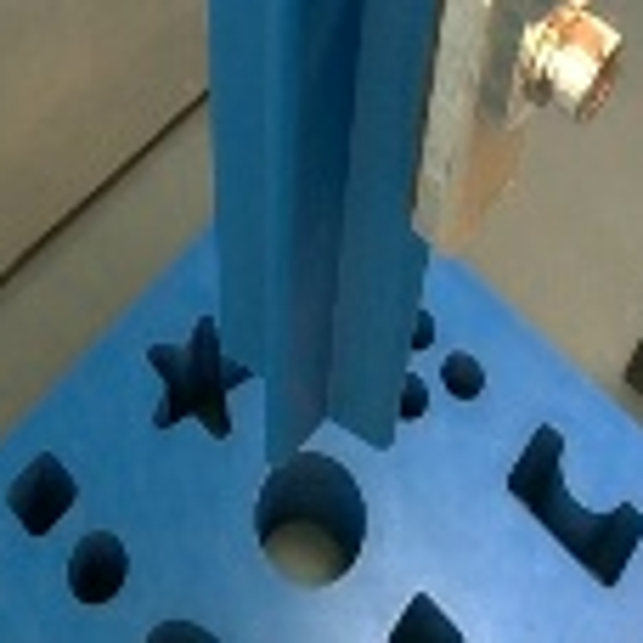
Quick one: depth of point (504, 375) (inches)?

15.2 inches

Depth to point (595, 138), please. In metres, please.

0.524 metres

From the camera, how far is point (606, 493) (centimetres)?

36.7 centimetres

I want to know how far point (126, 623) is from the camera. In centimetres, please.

32.7 centimetres

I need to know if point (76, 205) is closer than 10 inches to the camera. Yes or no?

no

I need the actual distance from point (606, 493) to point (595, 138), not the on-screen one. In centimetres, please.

21.2 centimetres

